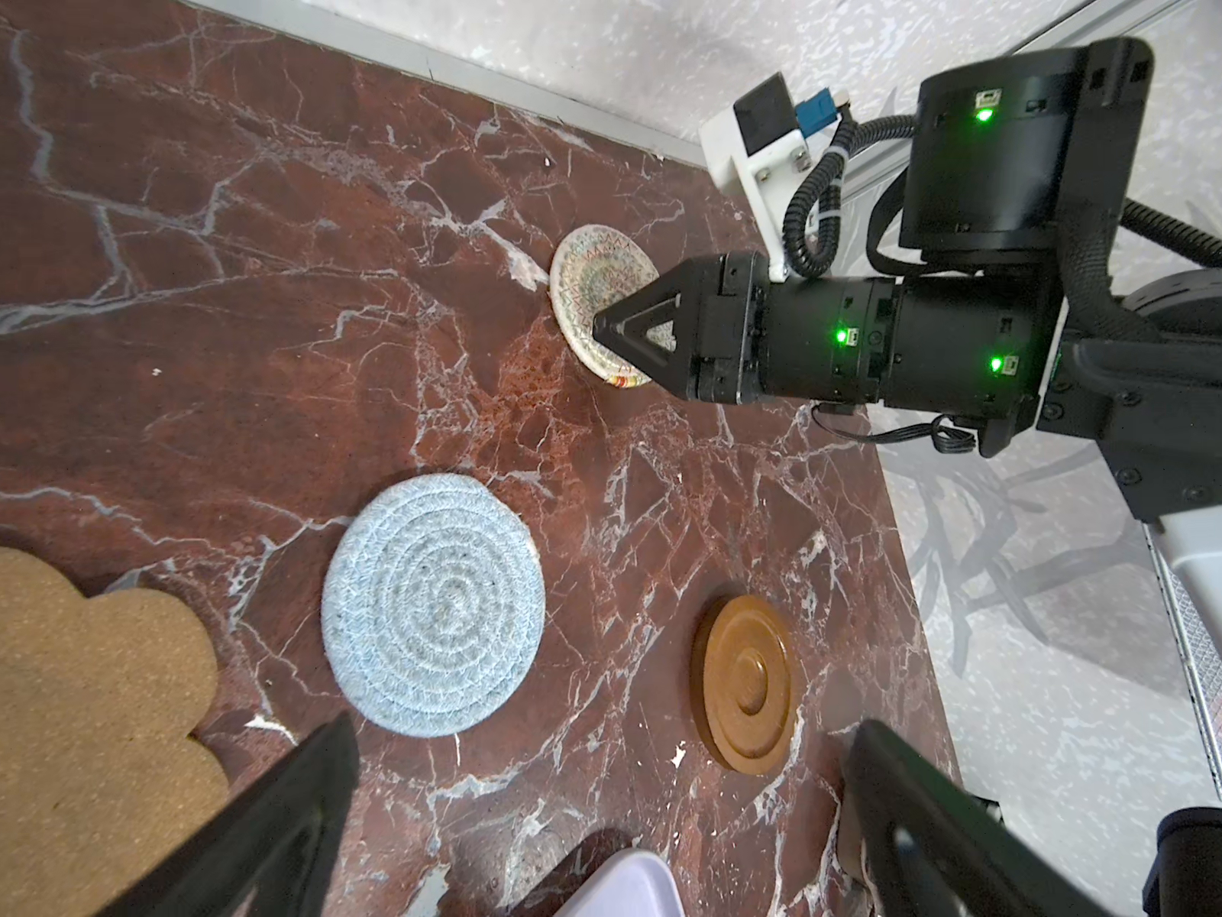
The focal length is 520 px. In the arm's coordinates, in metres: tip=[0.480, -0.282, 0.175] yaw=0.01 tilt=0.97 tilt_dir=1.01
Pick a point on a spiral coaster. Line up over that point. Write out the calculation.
Spiral coaster: at (433, 584)
Where the gripper would land: (359, 687)
Gap right in the image: about 0.026 m
Gap up in the image: about 0.040 m
Image right, in the arm's axes = (cos(yaw), sin(yaw)) = (cos(0.01), sin(0.01)) = (1.000, 0.010)
Image up, in the arm's axes = (-sin(yaw), cos(yaw)) = (-0.010, 1.000)
Move = gap right * image right + gap up * image up = 0.026 * (1.000, 0.010) + 0.040 * (-0.010, 1.000) = (0.026, 0.040) m
Target = tip + move = (0.480, -0.282) + (0.026, 0.040) = (0.506, -0.242) m
Distance to move = sqrt(0.026^2 + 0.040^2) = 0.048 m
Lined up to begin with (within 0.02 m)? 0.048 >= 0.02, so no
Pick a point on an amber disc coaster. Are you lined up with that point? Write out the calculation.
Amber disc coaster: at (744, 663)
Where the gripper would land: (359, 687)
Gap right in the image: about 0.257 m
Gap up in the image: about -0.001 m
Image right, in the arm's axes = (cos(yaw), sin(yaw)) = (cos(0.01), sin(0.01)) = (1.000, 0.010)
Image up, in the arm's axes = (-sin(yaw), cos(yaw)) = (-0.010, 1.000)
Move = gap right * image right + gap up * image up = 0.257 * (1.000, 0.010) + (-0.001) * (-0.010, 1.000) = (0.257, 0.002) m
Target = tip + move = (0.480, -0.282) + (0.257, 0.002) = (0.737, -0.280) m
Distance to move = sqrt(0.257^2 + 0.002^2) = 0.257 m
Lined up (within 0.02 m)? 0.257 >= 0.02, so no
